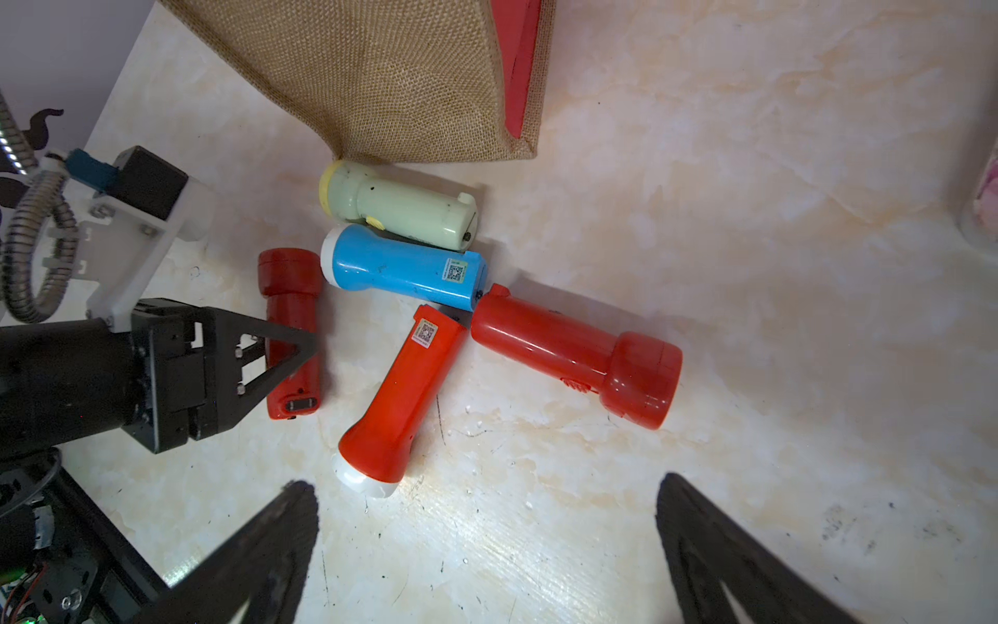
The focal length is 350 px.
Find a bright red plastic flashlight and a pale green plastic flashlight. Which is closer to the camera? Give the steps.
Bright red plastic flashlight: at (573, 351), depth: about 20.2 cm
Pale green plastic flashlight: at (399, 208), depth: about 25.5 cm
Compare the depths: 20.2 < 25.5
Closer: bright red plastic flashlight
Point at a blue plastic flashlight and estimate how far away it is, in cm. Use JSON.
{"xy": [399, 270], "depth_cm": 24.6}
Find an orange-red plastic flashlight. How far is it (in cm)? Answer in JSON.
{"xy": [399, 394], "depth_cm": 23.0}
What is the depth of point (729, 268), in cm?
21.8
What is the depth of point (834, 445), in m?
0.189
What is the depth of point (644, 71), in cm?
25.5
